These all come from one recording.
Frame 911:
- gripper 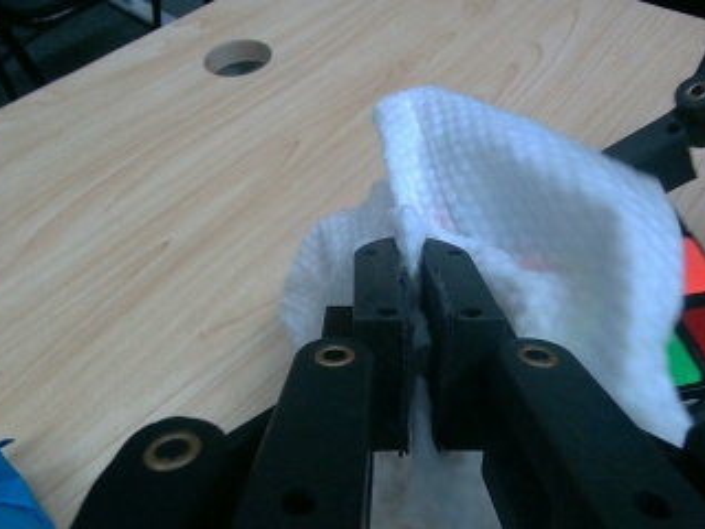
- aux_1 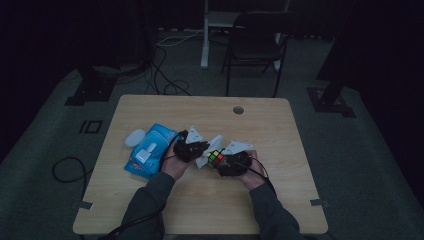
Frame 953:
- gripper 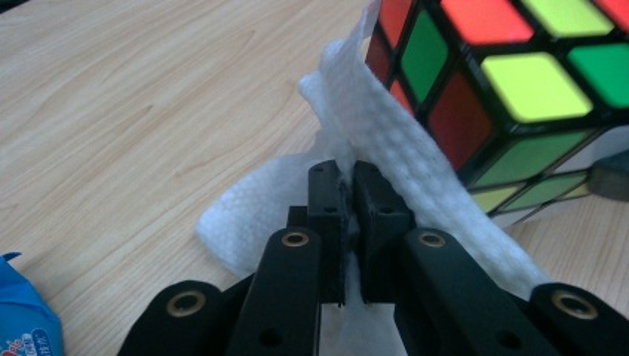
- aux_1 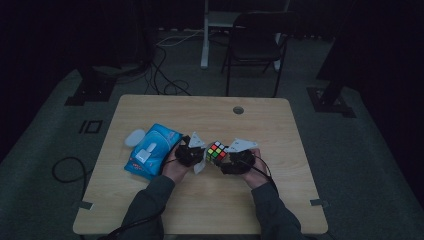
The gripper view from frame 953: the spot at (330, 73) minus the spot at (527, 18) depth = 5 centimetres
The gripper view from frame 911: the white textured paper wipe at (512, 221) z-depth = 10 centimetres
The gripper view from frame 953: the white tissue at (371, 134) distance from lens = 9 centimetres
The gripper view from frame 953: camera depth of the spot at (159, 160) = 19 centimetres
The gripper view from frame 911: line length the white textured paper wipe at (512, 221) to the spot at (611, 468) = 6 centimetres
